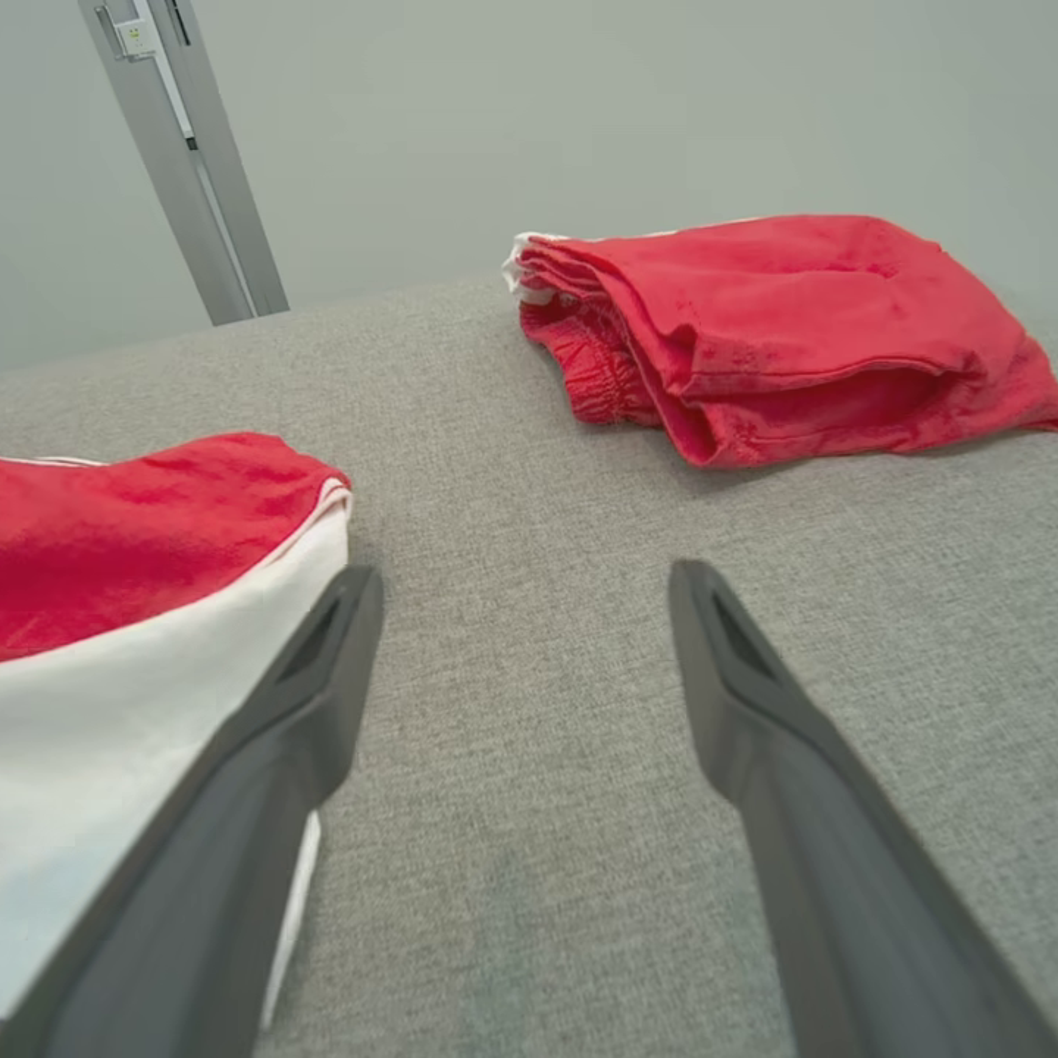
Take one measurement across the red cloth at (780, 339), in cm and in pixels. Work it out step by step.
True size ≈ 15.1 cm
Endpoints: (557, 358), (1016, 321)
Size in pixels = √((1016 − 557)² + (358 − 321)²) = 460 px
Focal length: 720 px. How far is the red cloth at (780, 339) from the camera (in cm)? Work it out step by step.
Depth = focal length × true size ÷ size in pixels = 720 × 15.1 ÷ 460 = 23.6 cm
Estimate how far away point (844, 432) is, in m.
0.235
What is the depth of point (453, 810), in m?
0.163
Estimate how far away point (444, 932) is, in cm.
14.6
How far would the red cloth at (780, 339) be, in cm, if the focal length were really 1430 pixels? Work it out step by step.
Depth = focal length × true size ÷ size in pixels = 1430 × 15.1 ÷ 460 = 46.9 cm
